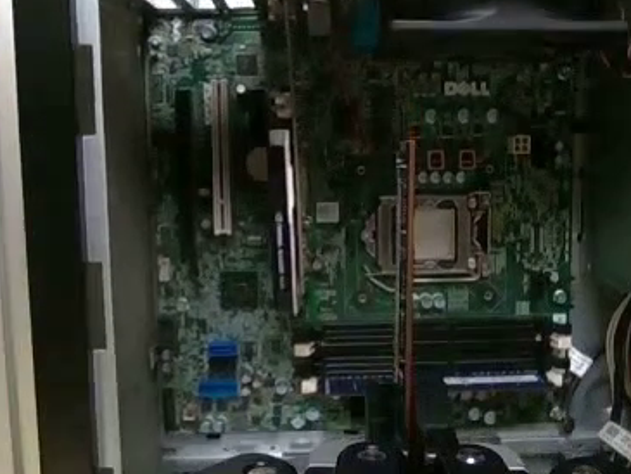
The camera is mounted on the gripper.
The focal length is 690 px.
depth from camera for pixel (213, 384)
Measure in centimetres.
40.5 cm
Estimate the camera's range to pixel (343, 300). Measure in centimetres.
40.4 cm
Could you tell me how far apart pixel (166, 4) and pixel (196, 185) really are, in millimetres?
100 mm
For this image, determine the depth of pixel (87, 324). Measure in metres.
0.250 m
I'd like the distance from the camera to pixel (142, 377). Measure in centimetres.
37.5 cm
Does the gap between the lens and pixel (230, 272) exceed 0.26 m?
Yes
